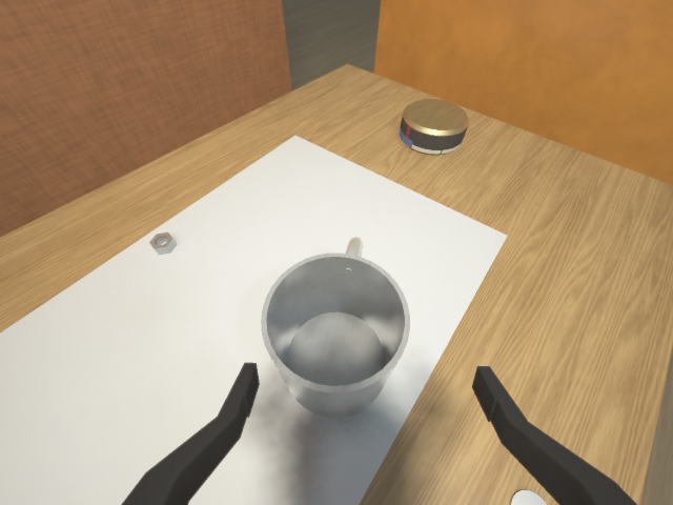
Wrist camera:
### Give me the depth of the can. No need to be exact.
around 36 cm

### How much lateral travel brings the tool tip in line with the surface at [609, 266]? No need to be exact.
25 cm to the right

### How far is the nut beyond where the jaws currently end, along the gripper axis? No need to be exact.
around 18 cm

### Is the mug on the gripper's right or left side?
left

### how should the end effector move to reach the surface at [657, 392], relative to itself
No need to be exact.
22 cm to the right, 9 cm down, 7 cm forward

### In the gripper's frame, what's the up/down move from the current aim to the can? No need to be exact.
8 cm up

### How much does the wrist need to advance for the fingertips to be even with the mug? No need to be exact.
around 11 cm

### Tell me how far the end effector's fingertips are from the surface at [74, 213]. No need to be exact.
around 38 cm

